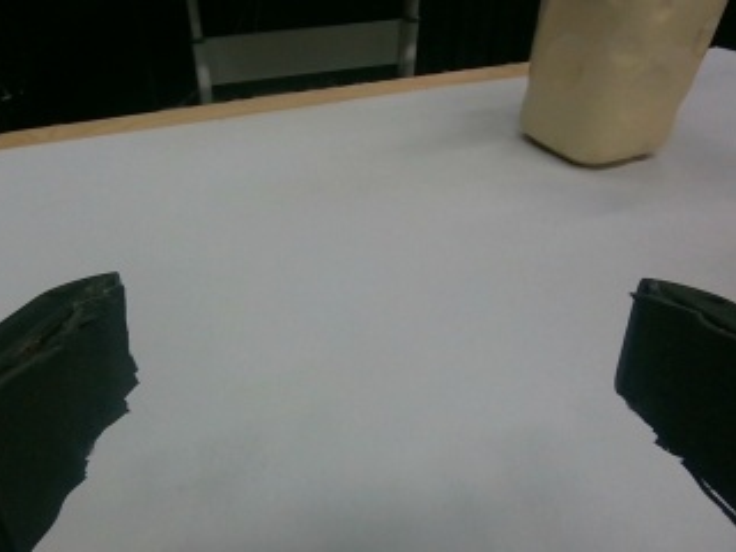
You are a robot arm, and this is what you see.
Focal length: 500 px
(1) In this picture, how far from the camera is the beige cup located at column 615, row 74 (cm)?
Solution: The camera is 31.4 cm from the beige cup located at column 615, row 74.
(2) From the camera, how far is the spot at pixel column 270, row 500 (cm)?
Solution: Maybe 15.8 cm.
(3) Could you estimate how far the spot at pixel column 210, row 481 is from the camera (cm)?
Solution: Roughly 16.2 cm.
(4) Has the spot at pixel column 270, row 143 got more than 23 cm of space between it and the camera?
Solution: yes
